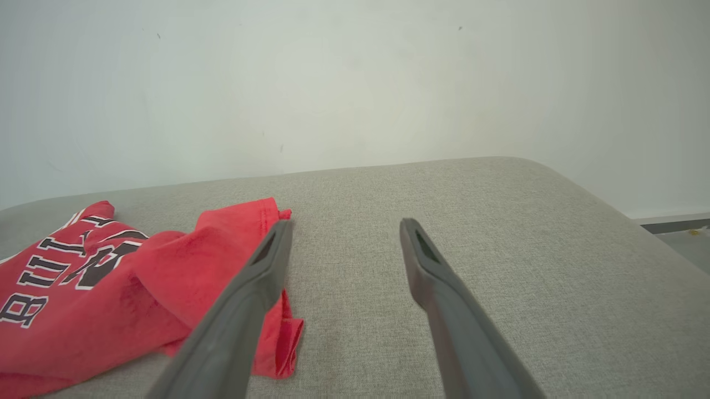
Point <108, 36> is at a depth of 0.502 metres.
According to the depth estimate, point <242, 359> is 0.066 metres from the camera.
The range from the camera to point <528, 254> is 0.250 metres.
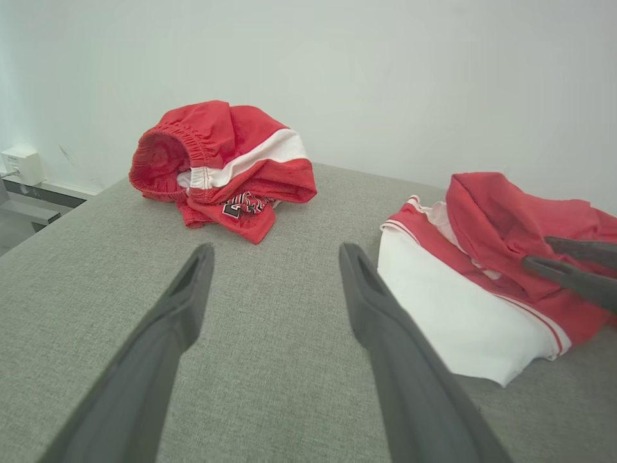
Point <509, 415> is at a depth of 0.198 metres.
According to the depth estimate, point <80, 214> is 0.308 metres from the camera.
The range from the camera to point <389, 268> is 0.261 metres.
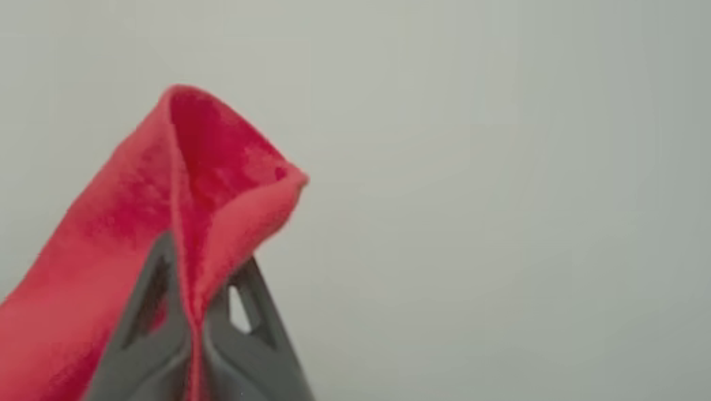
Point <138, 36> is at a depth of 0.410 metres.
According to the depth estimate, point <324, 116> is 0.407 metres from the camera.
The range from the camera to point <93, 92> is 0.428 metres.
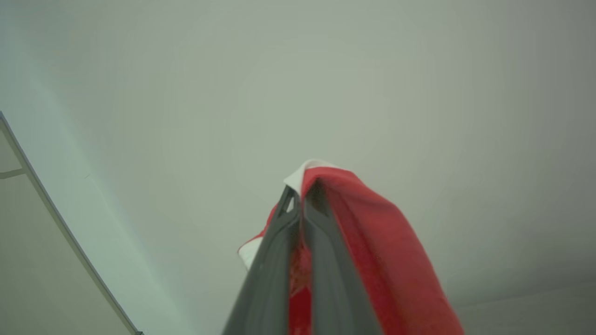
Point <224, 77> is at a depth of 0.500 metres.
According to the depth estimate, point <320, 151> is 0.497 metres from the camera.
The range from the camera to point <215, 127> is 0.537 metres.
